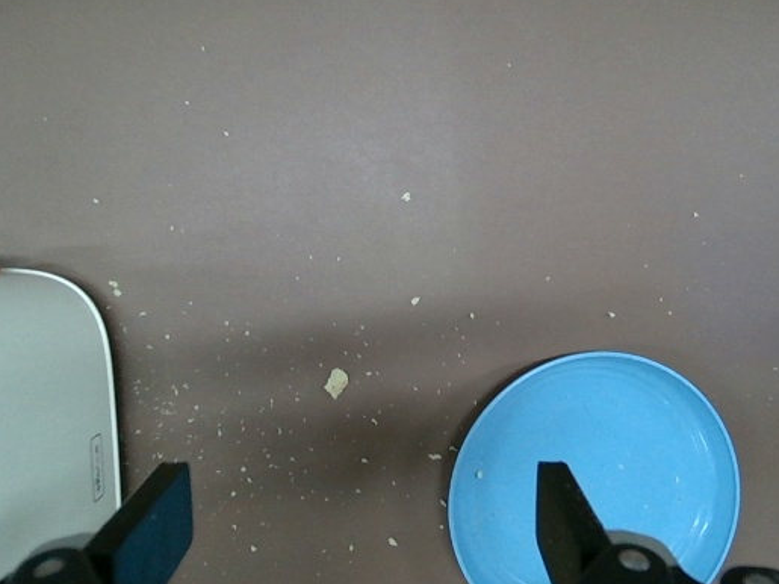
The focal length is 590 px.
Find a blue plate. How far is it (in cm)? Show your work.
Position in the image: (642, 439)
Edge pixels: (449, 494), (734, 456)
Size in pixels = sqrt((734 - 449)**2 + (494 - 456)**2) = 288 px
Real size ~ 19.6 cm
Depth = focal length * real size / size in pixels = 590 * 19.6 / 288 = 40.2 cm
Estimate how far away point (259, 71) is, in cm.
38.0
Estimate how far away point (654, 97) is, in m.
0.403
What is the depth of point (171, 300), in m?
0.379
